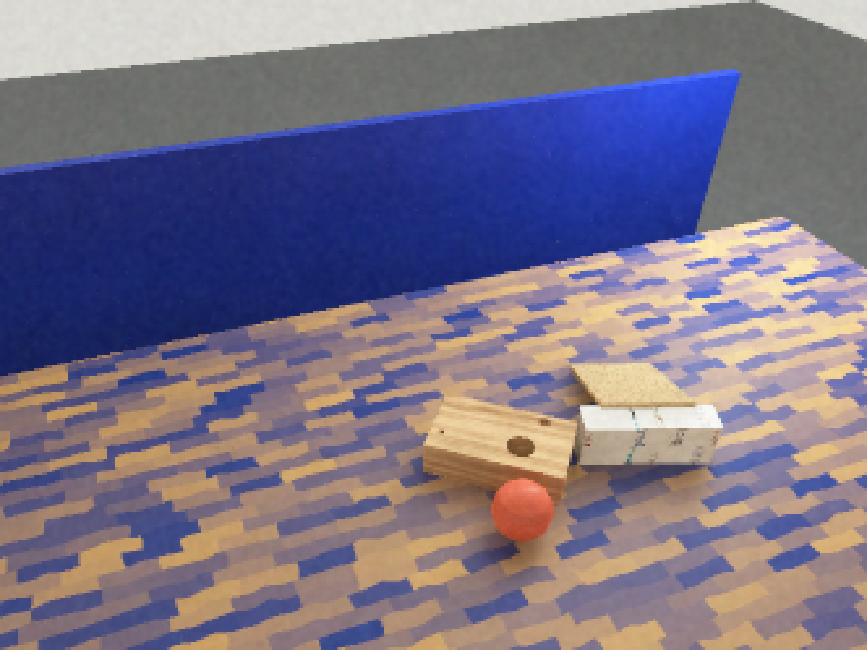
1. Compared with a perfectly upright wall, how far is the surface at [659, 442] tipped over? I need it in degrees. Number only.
1
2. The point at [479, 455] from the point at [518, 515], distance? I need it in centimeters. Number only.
9
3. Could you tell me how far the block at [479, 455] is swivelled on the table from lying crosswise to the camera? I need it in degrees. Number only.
17
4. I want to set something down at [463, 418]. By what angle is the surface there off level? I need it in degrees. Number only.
0
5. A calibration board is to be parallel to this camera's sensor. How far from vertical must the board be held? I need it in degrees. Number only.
36
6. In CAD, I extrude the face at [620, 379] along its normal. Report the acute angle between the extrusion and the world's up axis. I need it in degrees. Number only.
22
